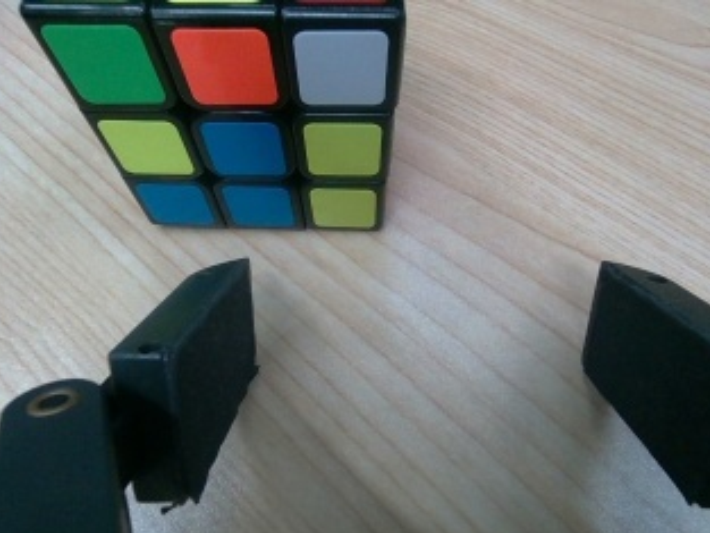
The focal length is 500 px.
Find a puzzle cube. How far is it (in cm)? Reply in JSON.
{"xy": [237, 94], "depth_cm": 8.2}
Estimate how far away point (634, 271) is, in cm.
8.4
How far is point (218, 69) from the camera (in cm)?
7.8
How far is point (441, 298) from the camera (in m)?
0.111
